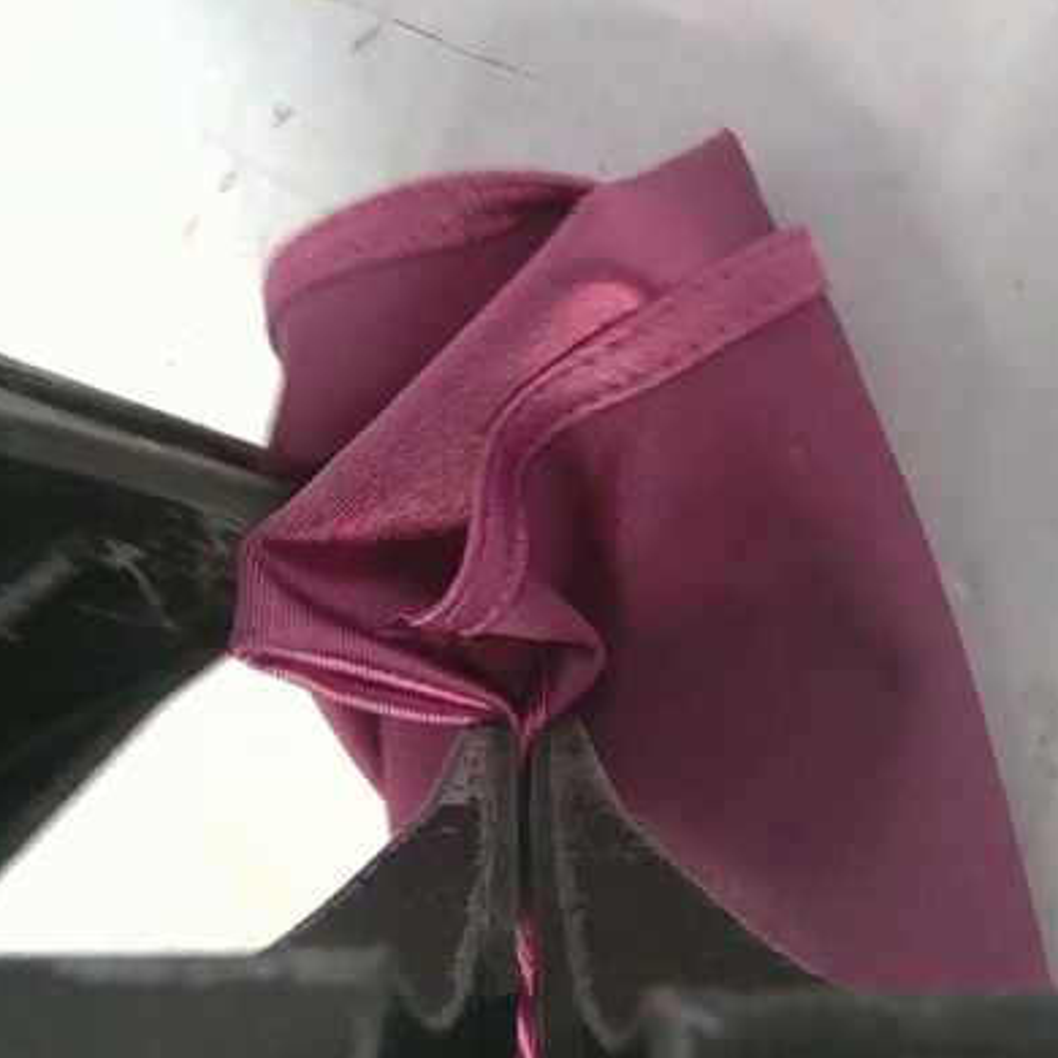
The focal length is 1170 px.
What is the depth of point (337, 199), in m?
0.181
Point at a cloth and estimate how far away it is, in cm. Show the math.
Location: (598, 530)
Edges: (320, 696), (919, 533)
Size in pixels = √((919 − 320)² + (696 − 533)²) = 621 px
Real size ≈ 7.0 cm
Distance from the camera = focal length × real size / size in pixels = 1170 × 7.0 / 621 = 13.2 cm
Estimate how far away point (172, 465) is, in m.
0.123
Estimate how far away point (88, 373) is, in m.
0.218
